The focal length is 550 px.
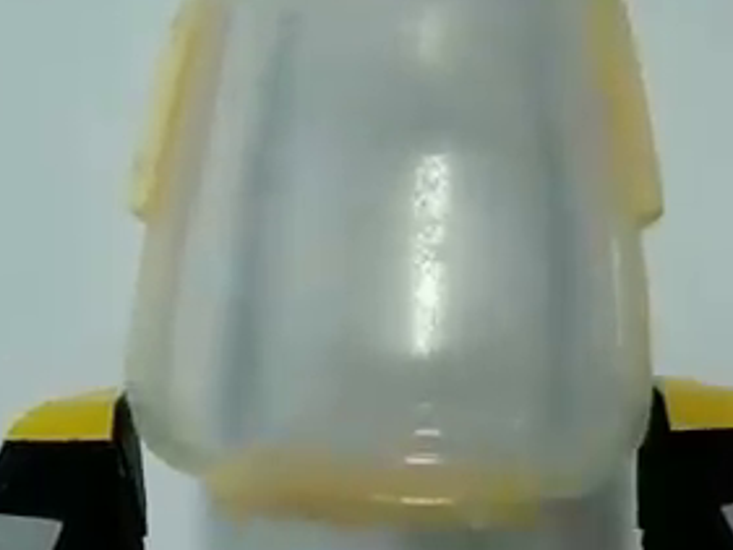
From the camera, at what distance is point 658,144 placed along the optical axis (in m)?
0.18

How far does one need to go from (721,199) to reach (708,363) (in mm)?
61

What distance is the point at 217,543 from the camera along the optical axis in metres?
0.17

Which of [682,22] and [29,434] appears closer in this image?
[29,434]

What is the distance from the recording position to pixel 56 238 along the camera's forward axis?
200mm

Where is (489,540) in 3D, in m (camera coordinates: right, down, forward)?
(0.037, 0.088, 0.161)

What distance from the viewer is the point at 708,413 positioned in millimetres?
87

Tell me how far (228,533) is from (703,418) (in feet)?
0.48

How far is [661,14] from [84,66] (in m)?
0.26

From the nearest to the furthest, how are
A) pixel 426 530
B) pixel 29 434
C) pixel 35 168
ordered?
pixel 29 434 < pixel 426 530 < pixel 35 168

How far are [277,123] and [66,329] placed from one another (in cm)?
11.5

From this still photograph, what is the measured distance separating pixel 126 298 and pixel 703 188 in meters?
0.21

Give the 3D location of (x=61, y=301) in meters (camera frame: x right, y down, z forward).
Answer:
(-0.118, 0.016, 0.194)

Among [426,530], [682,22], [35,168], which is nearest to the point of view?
[426,530]

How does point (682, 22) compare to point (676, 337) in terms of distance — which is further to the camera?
point (682, 22)

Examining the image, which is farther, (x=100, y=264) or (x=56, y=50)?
(x=56, y=50)

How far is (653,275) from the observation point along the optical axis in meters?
0.17

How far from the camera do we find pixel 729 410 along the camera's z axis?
0.283 ft

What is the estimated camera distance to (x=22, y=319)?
19.5 cm

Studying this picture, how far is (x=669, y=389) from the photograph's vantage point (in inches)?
3.85

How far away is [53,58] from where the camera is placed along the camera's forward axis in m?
0.22

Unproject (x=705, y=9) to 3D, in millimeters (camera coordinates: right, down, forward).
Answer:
(150, -107, 187)
